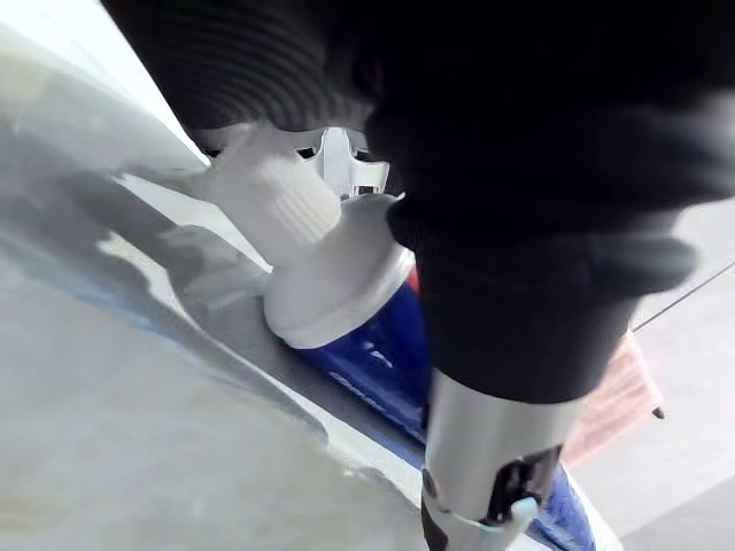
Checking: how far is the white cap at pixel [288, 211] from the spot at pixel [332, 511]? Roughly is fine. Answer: Around 10 cm.
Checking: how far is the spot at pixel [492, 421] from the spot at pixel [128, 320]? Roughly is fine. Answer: Around 9 cm.
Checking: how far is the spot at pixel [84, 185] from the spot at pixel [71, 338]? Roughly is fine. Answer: Around 4 cm.
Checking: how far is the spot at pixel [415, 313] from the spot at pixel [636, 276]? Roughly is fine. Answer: Around 6 cm.
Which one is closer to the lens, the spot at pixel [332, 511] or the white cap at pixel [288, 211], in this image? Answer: The white cap at pixel [288, 211] sits closer.
